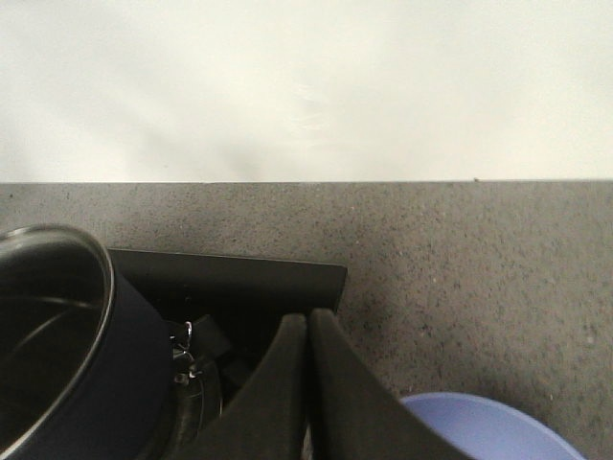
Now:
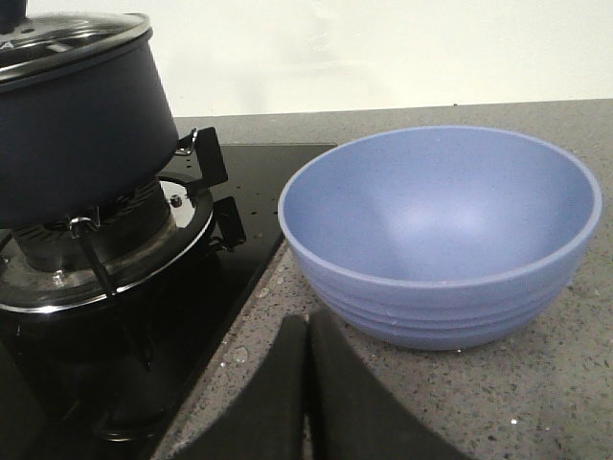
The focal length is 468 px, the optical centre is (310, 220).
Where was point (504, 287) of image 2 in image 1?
out of view
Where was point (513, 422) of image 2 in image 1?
out of view
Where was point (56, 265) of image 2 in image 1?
out of view
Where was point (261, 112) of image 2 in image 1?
[256, 179]
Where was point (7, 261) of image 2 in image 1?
out of view
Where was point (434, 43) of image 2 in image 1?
[449, 114]
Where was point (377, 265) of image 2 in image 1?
out of view
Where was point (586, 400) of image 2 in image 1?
out of view
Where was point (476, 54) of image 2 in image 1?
[501, 123]
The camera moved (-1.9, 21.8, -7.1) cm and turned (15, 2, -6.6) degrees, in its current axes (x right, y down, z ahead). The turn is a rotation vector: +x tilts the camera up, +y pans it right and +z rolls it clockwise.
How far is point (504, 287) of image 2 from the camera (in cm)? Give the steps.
Same point in image 1: out of view, so can't triangulate
Depth: about 17.2 cm
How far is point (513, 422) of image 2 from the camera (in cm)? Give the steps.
Same point in image 1: out of view, so can't triangulate
Depth: about 19.9 cm
